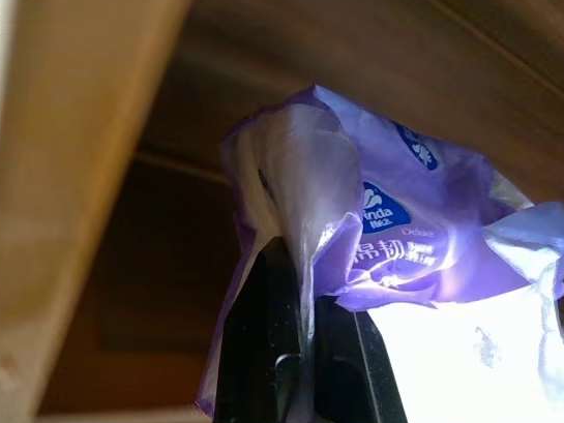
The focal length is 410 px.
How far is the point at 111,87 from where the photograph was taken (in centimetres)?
6.9

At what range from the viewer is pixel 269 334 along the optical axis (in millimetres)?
70

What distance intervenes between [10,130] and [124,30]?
0.03 meters

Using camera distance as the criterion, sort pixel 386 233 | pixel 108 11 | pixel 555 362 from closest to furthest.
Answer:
pixel 108 11
pixel 386 233
pixel 555 362

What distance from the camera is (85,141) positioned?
0.238 feet

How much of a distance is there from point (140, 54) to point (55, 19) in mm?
13

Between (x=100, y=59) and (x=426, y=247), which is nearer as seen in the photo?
(x=100, y=59)

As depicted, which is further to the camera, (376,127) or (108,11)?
(376,127)

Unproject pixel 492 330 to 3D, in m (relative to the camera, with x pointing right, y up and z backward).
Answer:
(0.063, -0.036, -0.124)

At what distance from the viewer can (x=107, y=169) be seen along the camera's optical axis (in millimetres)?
73

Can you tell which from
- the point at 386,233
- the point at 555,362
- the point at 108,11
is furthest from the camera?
the point at 555,362

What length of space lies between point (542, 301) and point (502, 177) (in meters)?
0.05

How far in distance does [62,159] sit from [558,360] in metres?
0.15

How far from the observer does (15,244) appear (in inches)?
3.16

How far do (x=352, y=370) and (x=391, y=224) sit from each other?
4.3 cm

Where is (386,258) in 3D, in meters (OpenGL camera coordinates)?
(0.025, -0.011, -0.100)

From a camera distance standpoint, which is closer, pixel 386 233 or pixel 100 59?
pixel 100 59

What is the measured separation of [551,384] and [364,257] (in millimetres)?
89

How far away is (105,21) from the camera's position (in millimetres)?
64

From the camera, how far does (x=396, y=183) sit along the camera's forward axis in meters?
0.12

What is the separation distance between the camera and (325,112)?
4.25 inches

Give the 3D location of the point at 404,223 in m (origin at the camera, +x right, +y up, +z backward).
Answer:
(0.031, -0.003, -0.105)

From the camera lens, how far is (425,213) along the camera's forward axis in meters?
0.11
